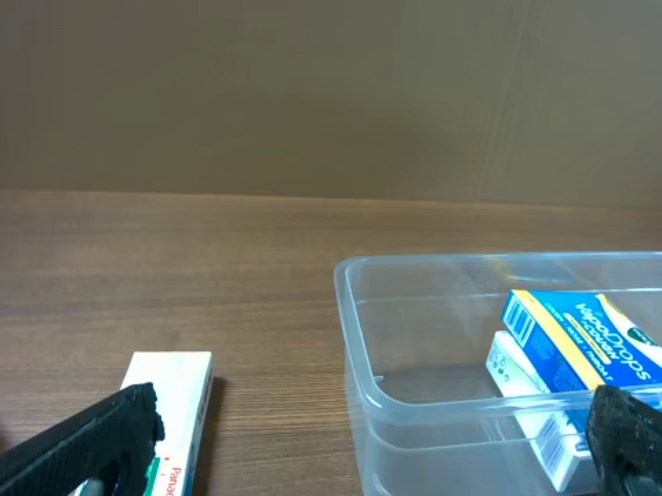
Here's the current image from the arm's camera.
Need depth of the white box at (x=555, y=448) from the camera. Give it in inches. About 8.6 inches.
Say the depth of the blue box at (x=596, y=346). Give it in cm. I'd estimate 25.9 centimeters.
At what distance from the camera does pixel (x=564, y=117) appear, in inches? Maybe 22.6 inches.
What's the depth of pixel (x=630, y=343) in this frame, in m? Somewhere near 0.264 meters.
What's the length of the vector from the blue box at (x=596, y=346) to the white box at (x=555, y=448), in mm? It's about 76 millimeters.
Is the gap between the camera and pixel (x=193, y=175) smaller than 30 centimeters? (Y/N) N
